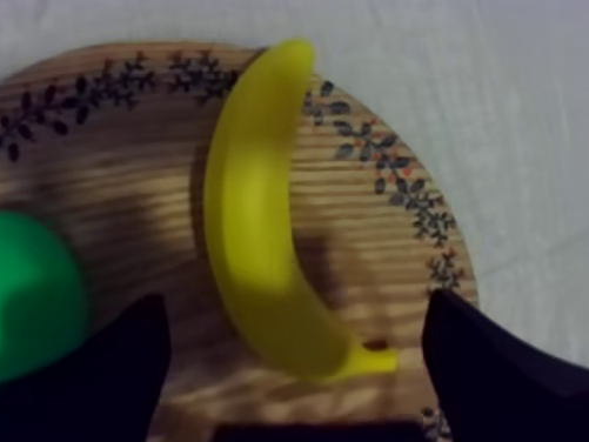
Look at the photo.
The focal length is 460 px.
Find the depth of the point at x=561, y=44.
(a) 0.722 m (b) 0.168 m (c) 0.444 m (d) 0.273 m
d
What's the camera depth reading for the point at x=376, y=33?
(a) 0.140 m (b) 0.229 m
b
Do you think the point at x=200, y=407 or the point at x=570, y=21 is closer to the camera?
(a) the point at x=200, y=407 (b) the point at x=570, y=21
a
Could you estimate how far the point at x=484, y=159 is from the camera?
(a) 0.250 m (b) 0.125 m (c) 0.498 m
a
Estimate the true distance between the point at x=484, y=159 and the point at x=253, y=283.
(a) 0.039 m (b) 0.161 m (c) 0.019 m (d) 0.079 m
b
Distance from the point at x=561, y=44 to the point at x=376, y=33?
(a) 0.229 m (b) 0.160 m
b
